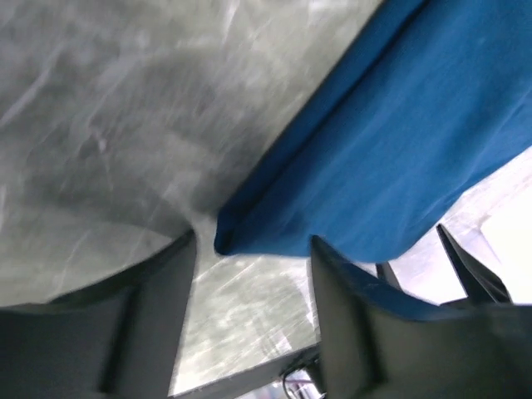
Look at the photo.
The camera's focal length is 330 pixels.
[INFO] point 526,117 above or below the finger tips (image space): Above
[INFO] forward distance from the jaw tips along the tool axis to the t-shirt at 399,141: 1.8 inches
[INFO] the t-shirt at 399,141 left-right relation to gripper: Right
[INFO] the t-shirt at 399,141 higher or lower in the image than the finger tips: Higher
